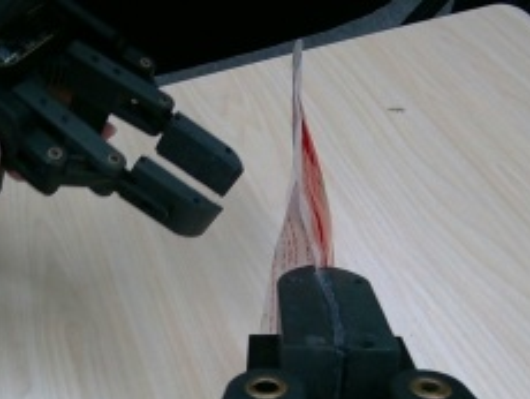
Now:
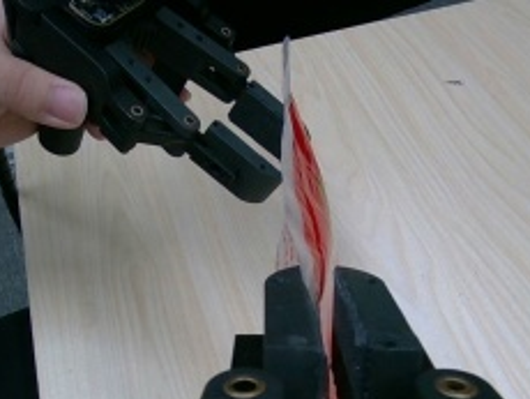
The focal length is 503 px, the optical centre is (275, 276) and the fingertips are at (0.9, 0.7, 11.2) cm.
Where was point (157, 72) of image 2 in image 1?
[75, 110]
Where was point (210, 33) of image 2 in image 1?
[128, 65]
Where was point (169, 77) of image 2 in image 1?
[88, 114]
